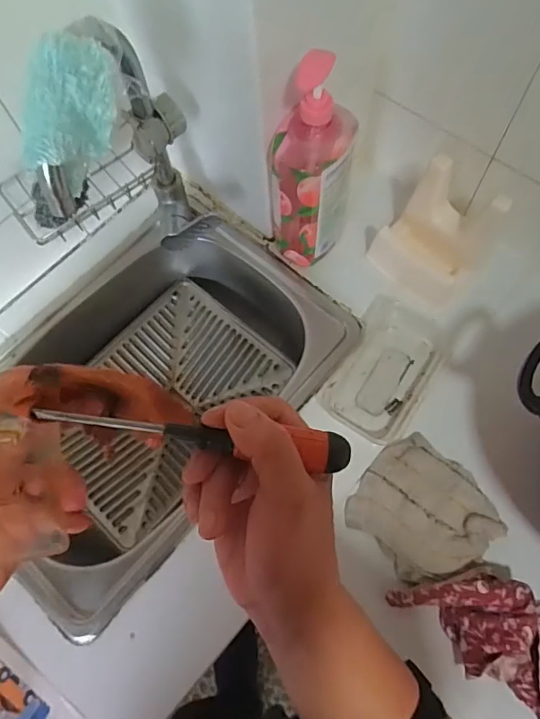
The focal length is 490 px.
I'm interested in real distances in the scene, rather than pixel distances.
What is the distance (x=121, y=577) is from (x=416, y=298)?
1.747ft

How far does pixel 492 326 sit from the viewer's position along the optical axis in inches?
27.07

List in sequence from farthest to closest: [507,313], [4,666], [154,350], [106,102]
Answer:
[154,350]
[507,313]
[4,666]
[106,102]

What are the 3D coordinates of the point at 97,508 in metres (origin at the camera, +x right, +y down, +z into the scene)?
(-0.250, 0.216, 0.704)

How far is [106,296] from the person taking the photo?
73.9cm

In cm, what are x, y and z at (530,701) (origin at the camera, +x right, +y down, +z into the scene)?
(26.9, 35.5, 50.3)

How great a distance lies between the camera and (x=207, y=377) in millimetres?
808

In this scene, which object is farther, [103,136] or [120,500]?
[120,500]

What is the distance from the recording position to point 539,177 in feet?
2.00

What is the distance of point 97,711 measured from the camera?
0.53 meters

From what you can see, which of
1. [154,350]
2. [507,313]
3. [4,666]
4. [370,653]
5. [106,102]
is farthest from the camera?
[154,350]

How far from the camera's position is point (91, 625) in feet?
1.85

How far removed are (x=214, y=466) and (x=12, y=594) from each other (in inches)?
16.89

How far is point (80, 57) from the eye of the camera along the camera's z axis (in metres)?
0.39

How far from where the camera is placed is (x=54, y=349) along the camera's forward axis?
72.0 centimetres

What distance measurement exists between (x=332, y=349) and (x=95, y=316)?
14.36 inches

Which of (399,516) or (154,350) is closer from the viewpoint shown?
(399,516)

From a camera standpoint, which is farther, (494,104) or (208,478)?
(494,104)

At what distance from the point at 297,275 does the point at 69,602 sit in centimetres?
51.6

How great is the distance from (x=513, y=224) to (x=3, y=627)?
803mm

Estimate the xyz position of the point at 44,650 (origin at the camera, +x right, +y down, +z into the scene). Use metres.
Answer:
(-0.257, 0.332, 0.554)

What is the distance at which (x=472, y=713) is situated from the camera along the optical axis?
1.663ft

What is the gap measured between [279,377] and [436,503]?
0.30 m
